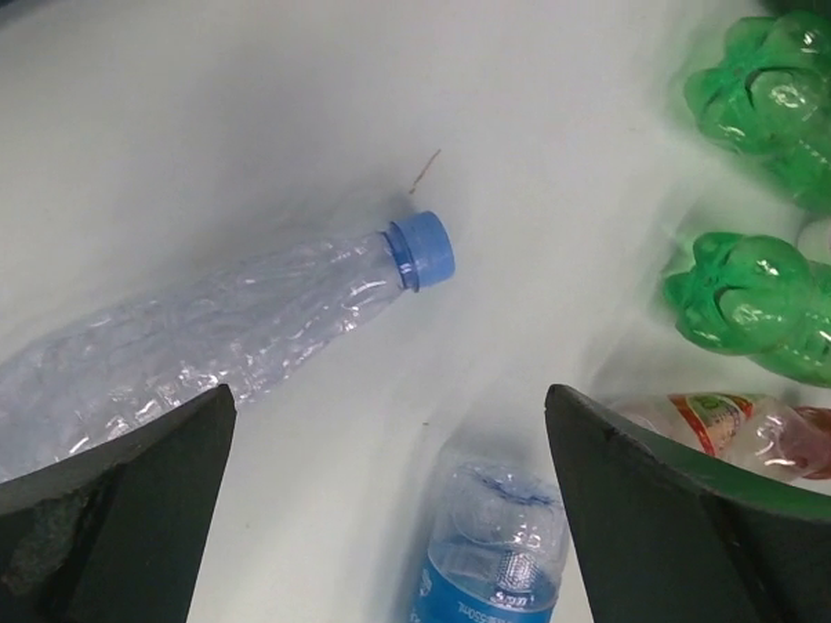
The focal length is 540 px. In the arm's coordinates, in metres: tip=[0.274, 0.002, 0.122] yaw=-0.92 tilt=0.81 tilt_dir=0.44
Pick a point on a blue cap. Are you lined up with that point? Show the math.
Blue cap: pixel (418, 238)
Spot straight below the gripper: (340, 351)
Gap right in the image ≈ 0.032 m
Gap up in the image ≈ 0.051 m
Image right, in the arm's axes = (cos(yaw), sin(yaw)) = (cos(-0.92), sin(-0.92)) = (0.606, -0.796)
Image up, in the arm's axes = (-sin(yaw), cos(yaw)) = (0.796, 0.606)
Move = gap right × image right + gap up × image up = 0.032 × (0.606, -0.796) + 0.051 × (0.796, 0.606) = (0.060, 0.005) m
Target = tip + move = (0.274, 0.002) + (0.060, 0.005) = (0.334, 0.007) m
Length of the move = √(0.060² + 0.005²) = 0.060 m
Lined up (within 0.02 m)? 0.060 ≥ 0.02, so no
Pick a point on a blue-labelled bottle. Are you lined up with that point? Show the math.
Blue-labelled bottle: pixel (486, 597)
Spot straight below the gripper: (340, 351)
Gap right in the image ≈ 0.054 m
Gap up in the image ≈ -0.099 m
Image right, in the arm's axes = (cos(yaw), sin(yaw)) = (cos(-0.92), sin(-0.92)) = (0.606, -0.796)
Image up, in the arm's axes = (-sin(yaw), cos(yaw)) = (0.796, 0.606)
Move = gap right × image right + gap up × image up = 0.054 × (0.606, -0.796) + (-0.099) × (0.796, 0.606) = (-0.046, -0.103) m
Target = tip + move = (0.274, 0.002) + (-0.046, -0.103) = (0.228, -0.101) m
Length of the move = √((-0.046)² + (-0.103)²) = 0.113 m
Lined up (within 0.02 m)? 0.113 ≥ 0.02, so no
